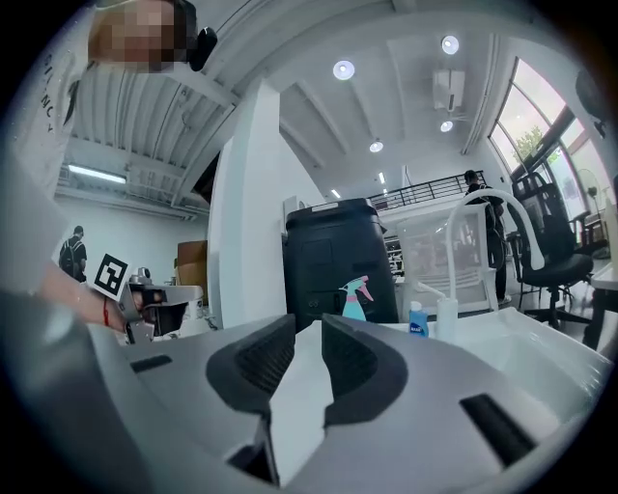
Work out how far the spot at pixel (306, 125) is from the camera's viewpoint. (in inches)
I'd say 162.5 inches.

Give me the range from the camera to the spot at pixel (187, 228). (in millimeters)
Looks like 3146 millimeters.

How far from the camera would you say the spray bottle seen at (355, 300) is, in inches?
Roughly 15.4 inches from the viewpoint.

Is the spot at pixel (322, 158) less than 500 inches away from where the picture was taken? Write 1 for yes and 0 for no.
1

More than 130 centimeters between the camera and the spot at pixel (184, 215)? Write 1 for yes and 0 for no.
1

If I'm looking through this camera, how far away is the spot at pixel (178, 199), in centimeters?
Depth: 241.7 centimeters.

